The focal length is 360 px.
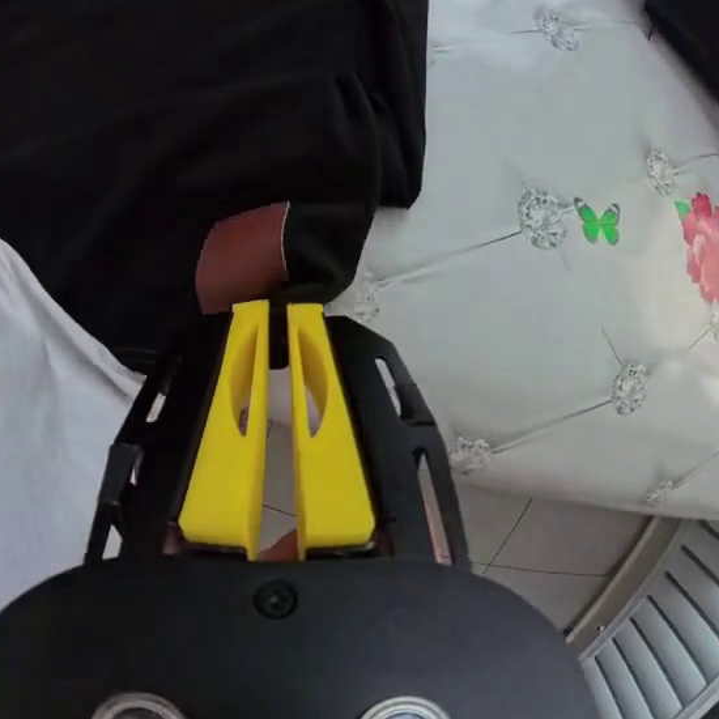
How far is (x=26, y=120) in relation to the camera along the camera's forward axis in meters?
0.142

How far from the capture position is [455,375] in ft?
0.669

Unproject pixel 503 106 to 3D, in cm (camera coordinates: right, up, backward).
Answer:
(9.4, 14.2, -18.0)

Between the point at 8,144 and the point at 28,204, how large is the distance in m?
0.057

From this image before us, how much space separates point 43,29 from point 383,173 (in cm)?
28.3

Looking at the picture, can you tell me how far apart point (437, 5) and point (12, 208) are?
0.312m

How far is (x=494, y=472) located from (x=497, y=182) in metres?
0.173

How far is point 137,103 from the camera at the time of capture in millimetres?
153

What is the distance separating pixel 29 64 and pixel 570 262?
39.5 centimetres

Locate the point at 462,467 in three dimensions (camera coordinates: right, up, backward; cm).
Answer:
(6.6, -6.8, -22.9)

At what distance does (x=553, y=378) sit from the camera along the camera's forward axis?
21.0 cm

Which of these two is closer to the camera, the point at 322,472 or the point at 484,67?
the point at 322,472

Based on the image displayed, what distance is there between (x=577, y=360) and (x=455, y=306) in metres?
0.088

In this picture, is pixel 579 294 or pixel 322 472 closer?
pixel 322 472

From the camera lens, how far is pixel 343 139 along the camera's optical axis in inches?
6.29

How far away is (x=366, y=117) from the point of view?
16.1 centimetres

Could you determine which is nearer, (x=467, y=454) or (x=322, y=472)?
(x=322, y=472)

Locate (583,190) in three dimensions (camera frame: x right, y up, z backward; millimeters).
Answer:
(144, 95, -194)

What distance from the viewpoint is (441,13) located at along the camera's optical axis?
165 millimetres

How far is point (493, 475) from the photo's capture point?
233 mm

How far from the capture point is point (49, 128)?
146mm
